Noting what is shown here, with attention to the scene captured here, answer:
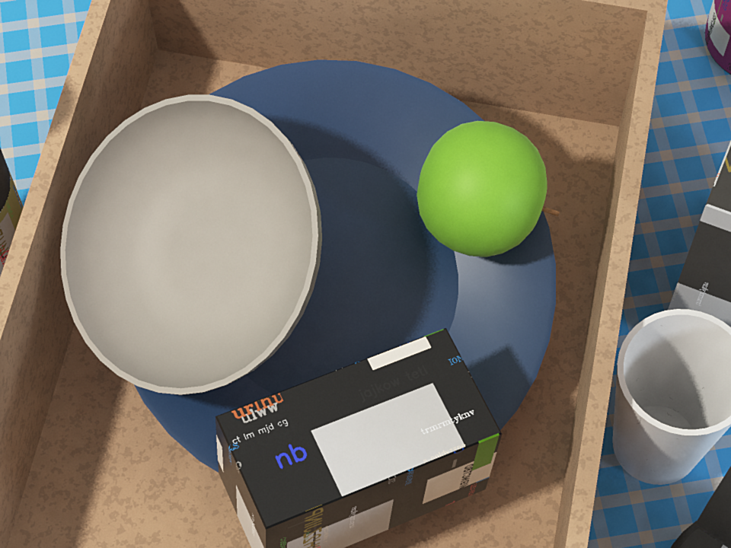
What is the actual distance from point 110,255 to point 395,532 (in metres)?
0.208

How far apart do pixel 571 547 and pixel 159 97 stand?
1.310 ft

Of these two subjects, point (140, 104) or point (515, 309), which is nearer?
point (515, 309)

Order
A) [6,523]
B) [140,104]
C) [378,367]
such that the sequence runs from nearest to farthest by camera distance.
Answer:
[378,367]
[6,523]
[140,104]

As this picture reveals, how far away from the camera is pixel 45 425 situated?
3.023 feet

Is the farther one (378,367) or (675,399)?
(675,399)

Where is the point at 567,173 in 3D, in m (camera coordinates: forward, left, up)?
(0.990, -0.118, 0.059)

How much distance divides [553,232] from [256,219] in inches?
7.99

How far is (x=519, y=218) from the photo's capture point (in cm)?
84.4

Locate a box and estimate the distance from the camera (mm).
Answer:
[358,448], 795 mm

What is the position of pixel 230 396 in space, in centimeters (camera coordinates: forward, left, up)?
(87.9, 7.0, -6.3)

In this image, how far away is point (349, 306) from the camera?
35.30 inches

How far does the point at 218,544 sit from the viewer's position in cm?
89.1

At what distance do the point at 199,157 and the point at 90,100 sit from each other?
0.079m

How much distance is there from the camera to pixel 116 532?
894 millimetres

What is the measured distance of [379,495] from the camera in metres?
0.801

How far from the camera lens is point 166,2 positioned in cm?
98.3

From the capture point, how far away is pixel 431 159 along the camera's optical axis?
0.856 m
